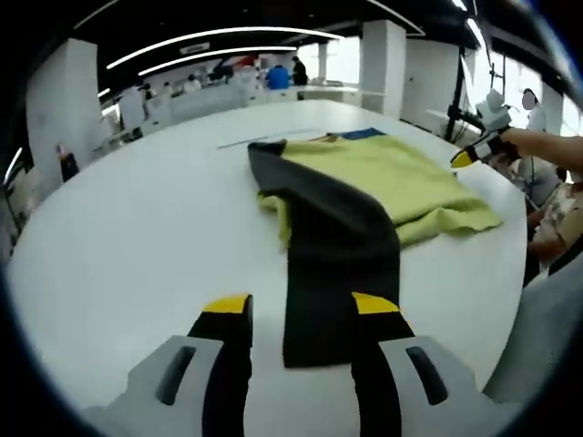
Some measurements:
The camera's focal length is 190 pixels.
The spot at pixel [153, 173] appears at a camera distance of 0.34 metres.
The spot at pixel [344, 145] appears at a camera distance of 0.38 metres.
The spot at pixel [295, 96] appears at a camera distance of 2.20 metres.
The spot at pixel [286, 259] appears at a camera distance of 0.18 metres.
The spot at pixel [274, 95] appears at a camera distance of 2.06 metres.
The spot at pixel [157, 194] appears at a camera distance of 0.27 metres.
